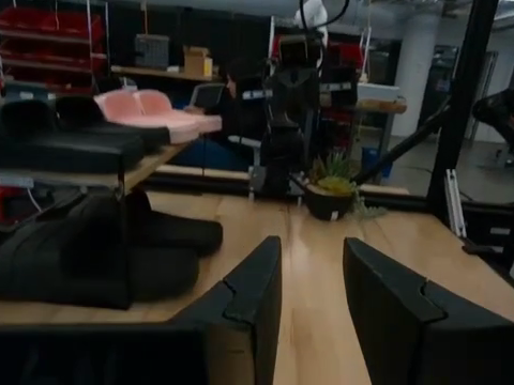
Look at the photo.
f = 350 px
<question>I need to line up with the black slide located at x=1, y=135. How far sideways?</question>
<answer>Left: 0.281 m.</answer>
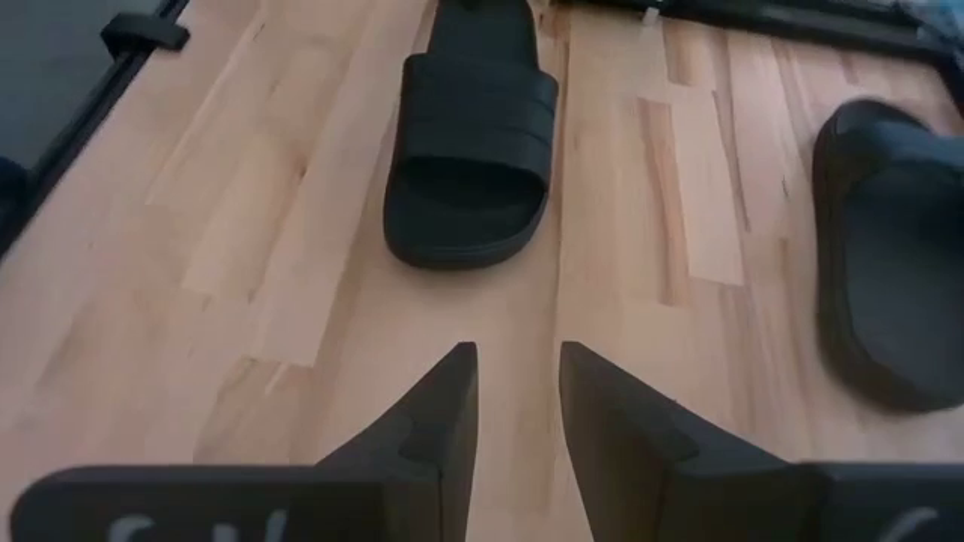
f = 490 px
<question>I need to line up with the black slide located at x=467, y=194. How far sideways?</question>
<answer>Left: 0.018 m.</answer>
